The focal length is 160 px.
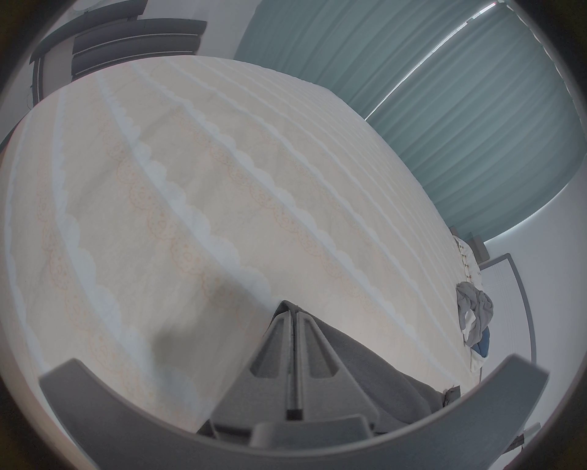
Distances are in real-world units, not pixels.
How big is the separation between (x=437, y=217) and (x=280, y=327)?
3.575 ft

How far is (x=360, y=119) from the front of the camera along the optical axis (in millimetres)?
748

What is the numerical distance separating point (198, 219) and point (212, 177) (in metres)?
0.041

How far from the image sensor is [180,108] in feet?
0.433

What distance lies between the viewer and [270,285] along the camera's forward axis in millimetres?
107

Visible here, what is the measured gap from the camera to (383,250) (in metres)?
0.204

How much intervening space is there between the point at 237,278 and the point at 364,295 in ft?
0.410

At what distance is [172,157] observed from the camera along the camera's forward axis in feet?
0.349

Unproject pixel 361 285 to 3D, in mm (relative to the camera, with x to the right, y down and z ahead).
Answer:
(72, 52, 152)

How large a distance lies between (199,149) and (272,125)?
0.126 metres

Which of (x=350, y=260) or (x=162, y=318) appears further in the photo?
(x=350, y=260)

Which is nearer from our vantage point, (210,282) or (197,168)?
(210,282)

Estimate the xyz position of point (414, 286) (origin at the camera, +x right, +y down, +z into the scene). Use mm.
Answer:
(202, 85, 215)

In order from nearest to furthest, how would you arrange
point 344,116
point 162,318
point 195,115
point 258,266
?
point 162,318, point 258,266, point 195,115, point 344,116

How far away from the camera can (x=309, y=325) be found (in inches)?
3.05

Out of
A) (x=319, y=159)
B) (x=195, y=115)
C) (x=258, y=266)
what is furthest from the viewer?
(x=319, y=159)

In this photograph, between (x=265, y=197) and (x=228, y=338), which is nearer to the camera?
(x=228, y=338)

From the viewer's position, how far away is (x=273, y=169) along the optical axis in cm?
16.0

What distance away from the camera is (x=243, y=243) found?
110 millimetres

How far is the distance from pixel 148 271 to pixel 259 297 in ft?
0.234

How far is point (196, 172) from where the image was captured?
113 mm

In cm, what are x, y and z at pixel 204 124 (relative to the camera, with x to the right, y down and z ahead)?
(-9.7, -12.2, 13.9)

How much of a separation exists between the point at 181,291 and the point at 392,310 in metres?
0.212
